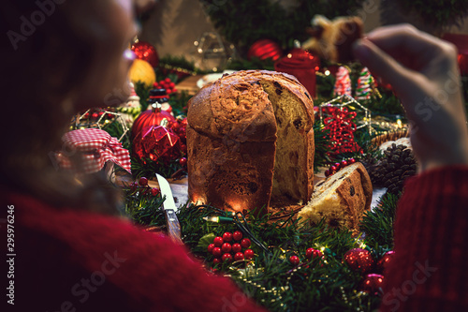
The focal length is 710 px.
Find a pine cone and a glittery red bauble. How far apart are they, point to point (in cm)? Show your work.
Pine cone: pixel (394, 169), depth ≈ 99.6 cm
Glittery red bauble: pixel (156, 144), depth ≈ 107.0 cm
Offset across the image ≈ 34.4 cm
Depth offset = 107.0 - 99.6 = 7.4 cm
Distance = sqrt(offset across the image^2 + depth offset^2) = sqrt(34.4^2 + 7.4^2) = 35.2 cm
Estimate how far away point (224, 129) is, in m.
0.902
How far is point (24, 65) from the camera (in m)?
0.487
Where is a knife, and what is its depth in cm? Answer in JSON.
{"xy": [169, 210], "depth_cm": 86.9}
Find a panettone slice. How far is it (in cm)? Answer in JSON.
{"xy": [341, 199], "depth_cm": 88.2}
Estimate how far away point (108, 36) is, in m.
0.494
